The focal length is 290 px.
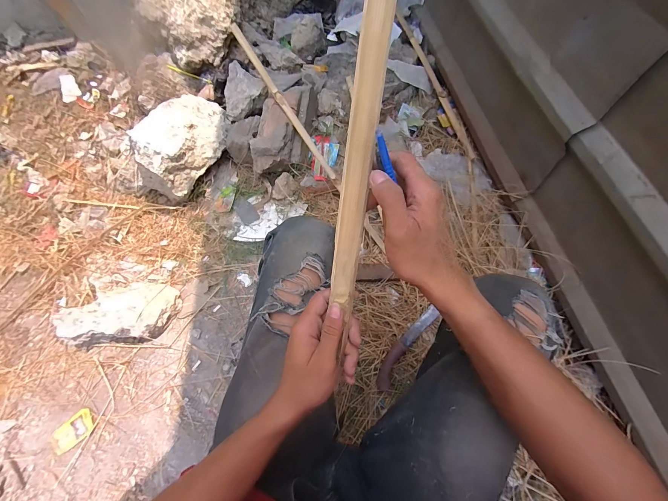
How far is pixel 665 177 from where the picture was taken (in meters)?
0.523

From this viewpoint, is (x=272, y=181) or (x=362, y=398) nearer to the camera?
(x=362, y=398)

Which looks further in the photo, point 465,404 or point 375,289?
point 375,289

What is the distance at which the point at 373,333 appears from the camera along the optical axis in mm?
816

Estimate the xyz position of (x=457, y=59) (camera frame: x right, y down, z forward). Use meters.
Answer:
(0.464, -0.716, 1.080)

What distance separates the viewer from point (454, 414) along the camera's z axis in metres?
0.342

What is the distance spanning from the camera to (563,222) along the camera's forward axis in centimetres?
76.0

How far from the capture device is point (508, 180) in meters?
0.906

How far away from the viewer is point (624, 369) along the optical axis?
65.0 centimetres

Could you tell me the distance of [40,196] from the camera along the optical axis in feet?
3.324

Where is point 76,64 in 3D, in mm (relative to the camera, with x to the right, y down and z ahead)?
(-1115, -806, 1249)

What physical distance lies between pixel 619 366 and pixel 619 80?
608 millimetres

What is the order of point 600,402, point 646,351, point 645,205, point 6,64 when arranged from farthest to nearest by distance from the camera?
point 6,64, point 600,402, point 646,351, point 645,205

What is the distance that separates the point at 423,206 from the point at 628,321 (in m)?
0.729

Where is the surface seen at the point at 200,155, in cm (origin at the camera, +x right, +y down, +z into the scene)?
(-42.4, -30.0, 91.5)

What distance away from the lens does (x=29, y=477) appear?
721 mm

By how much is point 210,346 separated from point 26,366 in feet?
1.659

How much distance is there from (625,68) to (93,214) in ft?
4.786

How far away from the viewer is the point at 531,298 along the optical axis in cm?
33.9

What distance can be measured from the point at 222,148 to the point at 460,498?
102.6 cm

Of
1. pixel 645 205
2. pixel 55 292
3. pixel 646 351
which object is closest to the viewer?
pixel 645 205

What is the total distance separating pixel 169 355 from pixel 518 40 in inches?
51.61

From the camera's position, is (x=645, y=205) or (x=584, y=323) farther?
(x=584, y=323)
